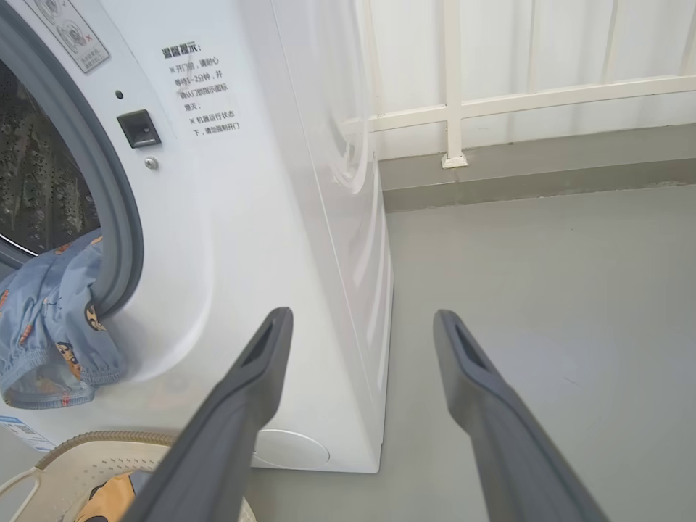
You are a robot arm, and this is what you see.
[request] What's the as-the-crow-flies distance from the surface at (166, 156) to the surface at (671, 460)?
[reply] 588 mm
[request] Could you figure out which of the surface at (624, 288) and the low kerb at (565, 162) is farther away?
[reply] the low kerb at (565, 162)
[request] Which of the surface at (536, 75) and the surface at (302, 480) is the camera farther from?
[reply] the surface at (536, 75)
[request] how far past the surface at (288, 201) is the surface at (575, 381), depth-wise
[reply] 269 mm
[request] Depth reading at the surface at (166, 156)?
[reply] 226 mm
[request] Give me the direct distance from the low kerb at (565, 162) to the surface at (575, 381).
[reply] 583 mm
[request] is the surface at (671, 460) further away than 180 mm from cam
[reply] yes
